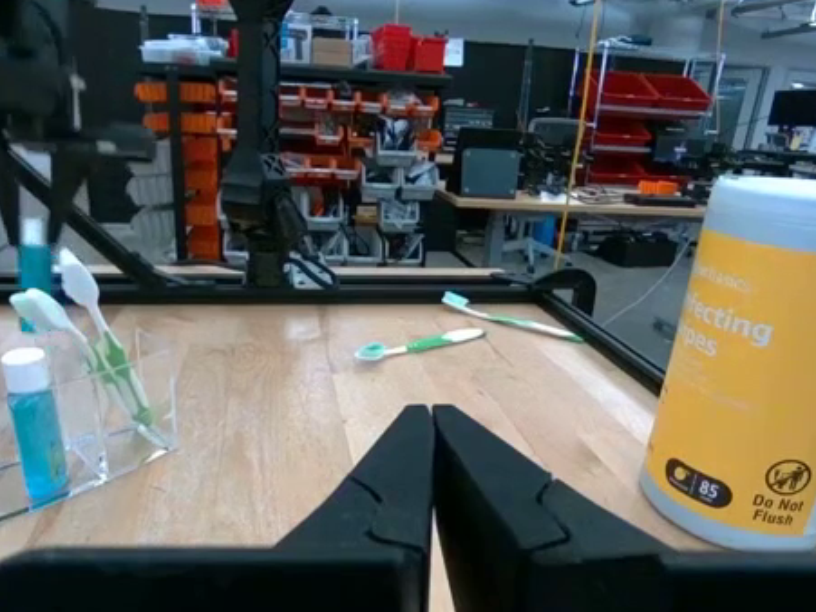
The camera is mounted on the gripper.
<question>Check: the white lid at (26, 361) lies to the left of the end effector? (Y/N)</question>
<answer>Y</answer>
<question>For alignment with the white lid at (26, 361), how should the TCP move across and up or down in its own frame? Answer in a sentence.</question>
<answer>Aligning the claw with the white lid at (26, 361) in the gripper's frame takes 20.7 centimeters to the left and 7.9 centimeters down.</answer>
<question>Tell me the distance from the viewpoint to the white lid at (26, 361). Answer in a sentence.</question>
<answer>The white lid at (26, 361) lies at roughly 33.1 centimeters from the camera.</answer>
